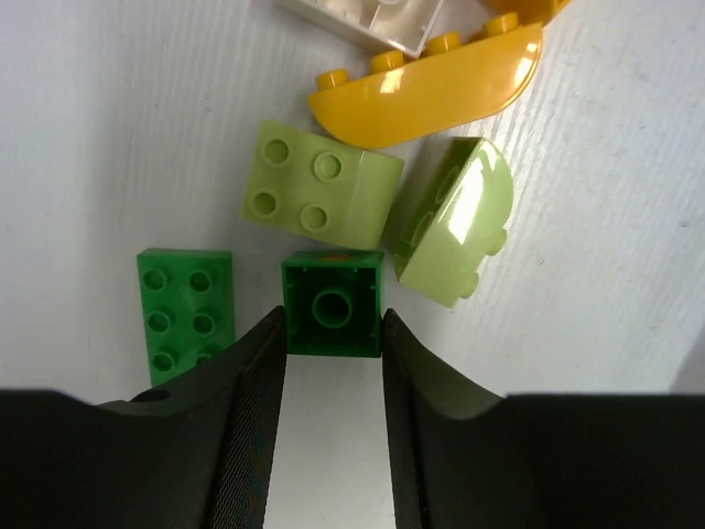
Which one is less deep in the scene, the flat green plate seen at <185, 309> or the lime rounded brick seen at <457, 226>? the lime rounded brick
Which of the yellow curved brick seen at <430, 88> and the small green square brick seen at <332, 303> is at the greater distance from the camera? the small green square brick
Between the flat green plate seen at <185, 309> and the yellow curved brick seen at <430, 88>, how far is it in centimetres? about 11.0cm
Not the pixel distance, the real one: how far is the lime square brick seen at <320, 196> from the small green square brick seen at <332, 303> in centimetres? about 3.6cm
